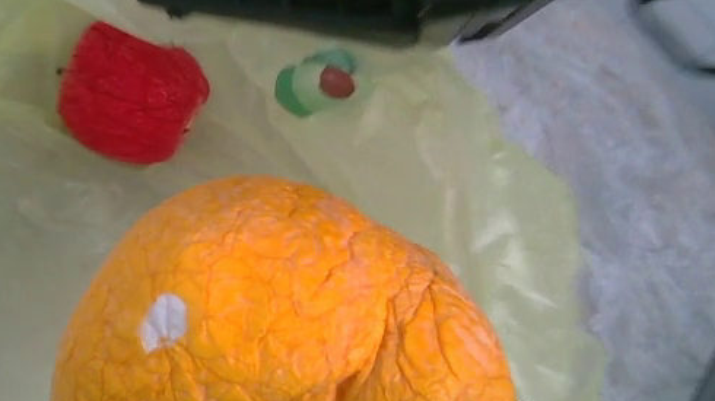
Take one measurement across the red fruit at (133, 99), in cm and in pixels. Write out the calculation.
Real size ≈ 6.0 cm
Edges: (63, 76), (192, 119)
Size in pixels = √((192 - 63)² + (119 - 76)²) = 136 px
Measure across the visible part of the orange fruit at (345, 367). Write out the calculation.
Real size ≈ 5.9 cm
Edges: (56, 367), (507, 367)
Size in pixels = 507 - 56 = 451 px
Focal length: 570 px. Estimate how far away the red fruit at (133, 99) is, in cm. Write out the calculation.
Depth = focal length × real size / size in pixels = 570 × 6.0 / 136 = 25.1 cm
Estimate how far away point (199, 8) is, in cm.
15.2
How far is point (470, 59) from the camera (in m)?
0.412
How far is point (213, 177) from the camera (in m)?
0.304
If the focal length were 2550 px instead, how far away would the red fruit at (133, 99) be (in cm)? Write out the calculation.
Depth = focal length × real size / size in pixels = 2550 × 6.0 / 136 = 112.5 cm
